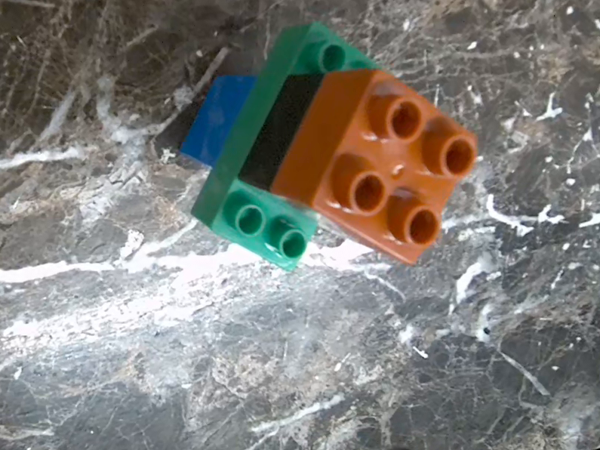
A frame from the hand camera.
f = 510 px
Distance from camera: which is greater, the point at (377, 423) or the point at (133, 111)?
the point at (377, 423)

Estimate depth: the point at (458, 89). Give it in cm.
25.5 cm

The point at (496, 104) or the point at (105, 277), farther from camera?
the point at (496, 104)

